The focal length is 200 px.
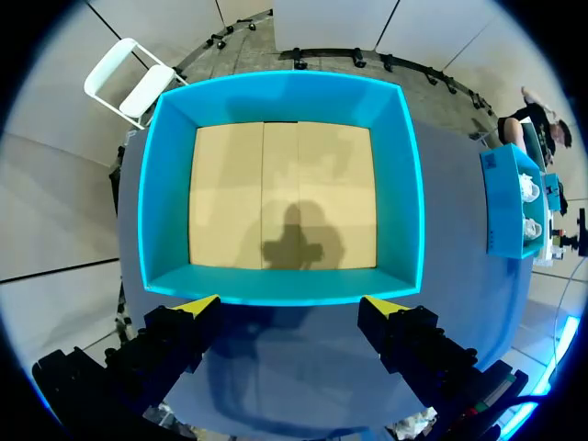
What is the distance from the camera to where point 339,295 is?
0.701 ft

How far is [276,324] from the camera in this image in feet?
1.126

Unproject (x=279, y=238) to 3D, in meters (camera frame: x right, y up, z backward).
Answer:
(-0.022, -0.023, -0.338)

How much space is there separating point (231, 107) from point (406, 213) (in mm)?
324

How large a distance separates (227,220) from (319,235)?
0.166 m

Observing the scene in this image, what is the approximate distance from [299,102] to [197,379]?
0.660 m

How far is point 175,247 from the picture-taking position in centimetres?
29.1

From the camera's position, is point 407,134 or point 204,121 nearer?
point 407,134

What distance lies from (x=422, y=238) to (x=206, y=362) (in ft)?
1.630

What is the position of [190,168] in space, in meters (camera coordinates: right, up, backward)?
(-0.198, 0.111, -0.333)

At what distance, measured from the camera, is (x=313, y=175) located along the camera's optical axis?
339 millimetres

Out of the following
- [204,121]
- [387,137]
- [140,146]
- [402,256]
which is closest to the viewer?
[402,256]

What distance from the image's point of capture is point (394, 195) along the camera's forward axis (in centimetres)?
26.9

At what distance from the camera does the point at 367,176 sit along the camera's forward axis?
0.339 meters

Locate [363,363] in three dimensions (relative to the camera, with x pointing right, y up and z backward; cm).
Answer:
(16.5, -31.9, -34.4)

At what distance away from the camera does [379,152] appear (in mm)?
307

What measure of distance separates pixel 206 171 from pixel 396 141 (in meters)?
0.335

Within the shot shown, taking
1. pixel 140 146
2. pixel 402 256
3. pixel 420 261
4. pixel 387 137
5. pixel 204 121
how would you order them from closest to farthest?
pixel 420 261, pixel 402 256, pixel 387 137, pixel 204 121, pixel 140 146

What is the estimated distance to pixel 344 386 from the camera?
344 millimetres

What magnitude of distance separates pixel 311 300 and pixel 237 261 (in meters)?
0.180

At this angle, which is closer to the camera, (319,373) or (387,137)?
(387,137)

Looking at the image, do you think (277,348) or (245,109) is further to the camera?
(277,348)

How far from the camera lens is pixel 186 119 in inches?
11.41
